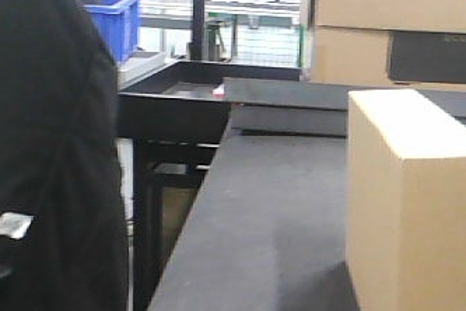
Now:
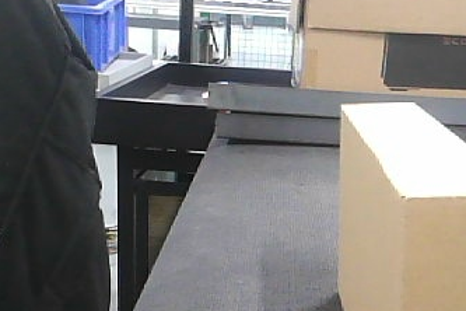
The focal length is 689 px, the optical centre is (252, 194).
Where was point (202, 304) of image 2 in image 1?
[224, 269]
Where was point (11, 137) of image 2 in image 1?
[43, 127]
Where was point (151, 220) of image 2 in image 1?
[165, 210]
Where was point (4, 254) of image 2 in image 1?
[37, 234]
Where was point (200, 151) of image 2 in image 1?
[211, 145]
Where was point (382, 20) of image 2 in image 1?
[387, 18]
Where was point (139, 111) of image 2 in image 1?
[154, 106]
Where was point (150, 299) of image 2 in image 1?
[178, 264]
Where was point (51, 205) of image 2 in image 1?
[78, 189]
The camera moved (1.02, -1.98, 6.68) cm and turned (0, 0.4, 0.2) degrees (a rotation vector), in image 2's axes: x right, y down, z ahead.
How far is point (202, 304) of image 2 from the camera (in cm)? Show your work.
Same point in image 1: (224, 269)
Lens distortion: small
Without the rotation = (224, 269) rotated by (0, -0.4, -0.2) degrees = (219, 269)
Parallax in y = 269 - 304 = -35 px
Pixels from centre = 269 - 194 = 75 px
Depth = (focal length · move down - pixels from centre · move ahead) / parallax = (689 · (-1.98) - 75 · 6.68) / (-35) = (-1364.22 - 501) / (-35) = -1865.22 / (-35) = 53.3 cm
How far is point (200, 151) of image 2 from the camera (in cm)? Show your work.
Same point in image 1: (211, 145)
Lens distortion: small
Without the rotation = (211, 145) rotated by (0, -0.4, -0.2) degrees = (206, 145)
Parallax in x = 206 - 200 = 6 px, too small to triangulate
Estimated depth ≈ 147.5 cm
